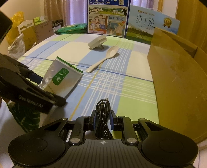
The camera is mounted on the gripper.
Please tell me whether the spoon @ [103, 59] or the cardboard box @ [181, 77] is farther from the camera.
Answer:
The spoon
Do you think the surface at [83, 56] or the table @ [135, 93] is closer to the camera?
Answer:
The table @ [135, 93]
Let me know the depth of the surface at [64, 10].
Answer:
42.2 inches
Judging by depth only, is the surface at [100, 34] nearer to the viewer than the surface at [63, 124]?
Answer:
No
Who's closer to the camera, the surface at [28, 96] or the surface at [75, 99]?
Answer:
The surface at [28, 96]
How far do you reckon the cardboard box @ [181, 77] is from the table @ [135, 93]?
Answer:
4.6 inches
